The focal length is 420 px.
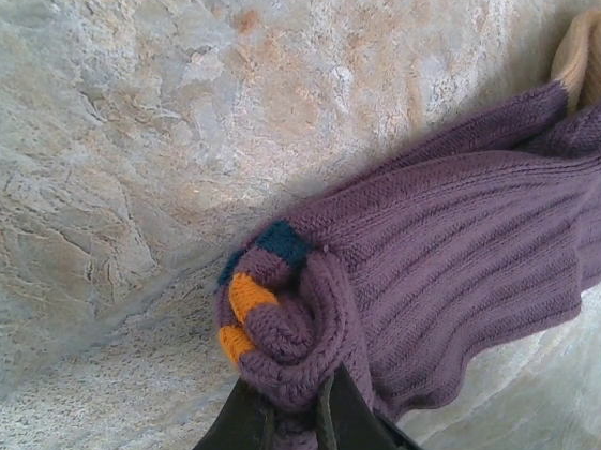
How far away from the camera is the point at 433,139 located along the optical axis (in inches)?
4.54

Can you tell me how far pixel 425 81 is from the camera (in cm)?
10.9

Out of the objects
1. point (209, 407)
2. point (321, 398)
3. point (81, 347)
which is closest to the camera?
point (321, 398)

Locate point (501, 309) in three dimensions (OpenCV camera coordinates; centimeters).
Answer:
(6.6, 2.8, 14.0)

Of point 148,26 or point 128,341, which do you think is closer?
point 148,26

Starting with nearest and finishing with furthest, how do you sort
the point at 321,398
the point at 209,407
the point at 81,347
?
the point at 321,398
the point at 81,347
the point at 209,407

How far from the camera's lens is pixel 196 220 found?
0.306 feet

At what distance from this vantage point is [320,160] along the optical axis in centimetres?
10.3

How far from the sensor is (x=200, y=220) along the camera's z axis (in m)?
0.094

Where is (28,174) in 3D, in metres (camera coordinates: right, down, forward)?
(-0.050, -0.009, 0.075)

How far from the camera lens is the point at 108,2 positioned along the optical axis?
71 millimetres

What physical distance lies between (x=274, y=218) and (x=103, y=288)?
42mm

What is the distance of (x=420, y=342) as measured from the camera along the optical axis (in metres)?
0.127

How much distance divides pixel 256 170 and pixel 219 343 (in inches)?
1.81

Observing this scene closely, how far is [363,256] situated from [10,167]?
0.251 ft

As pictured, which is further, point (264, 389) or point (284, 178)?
point (284, 178)

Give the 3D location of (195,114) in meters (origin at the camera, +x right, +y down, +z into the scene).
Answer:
(-0.022, -0.023, 0.085)

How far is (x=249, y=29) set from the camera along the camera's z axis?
8.4 cm

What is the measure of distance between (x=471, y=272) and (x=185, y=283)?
0.276 feet

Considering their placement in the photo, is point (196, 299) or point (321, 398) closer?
point (321, 398)

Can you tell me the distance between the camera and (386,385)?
0.126 metres

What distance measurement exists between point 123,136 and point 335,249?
0.052 metres

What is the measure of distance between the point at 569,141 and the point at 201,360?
11.7cm
